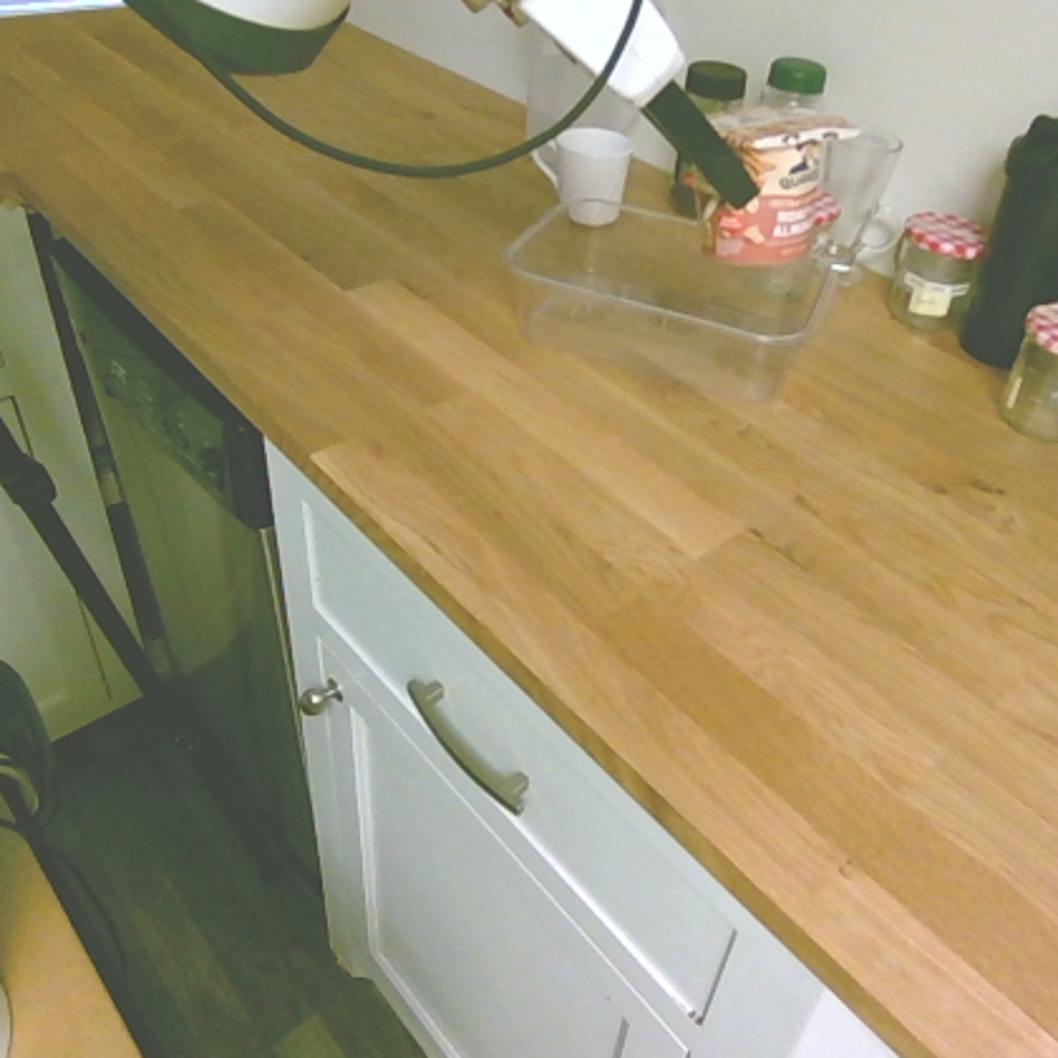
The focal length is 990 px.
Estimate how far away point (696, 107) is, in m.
0.539
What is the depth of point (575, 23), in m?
0.462
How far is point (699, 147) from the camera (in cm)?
55.3
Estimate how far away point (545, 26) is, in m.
0.464
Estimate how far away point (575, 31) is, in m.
0.463
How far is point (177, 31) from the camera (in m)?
0.426
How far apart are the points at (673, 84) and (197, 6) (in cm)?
23.7
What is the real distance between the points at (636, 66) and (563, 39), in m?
0.037
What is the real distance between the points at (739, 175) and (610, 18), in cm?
13.8
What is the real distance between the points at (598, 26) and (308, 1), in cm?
13.0
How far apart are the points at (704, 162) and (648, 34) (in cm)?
10.5
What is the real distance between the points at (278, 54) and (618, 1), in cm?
15.7
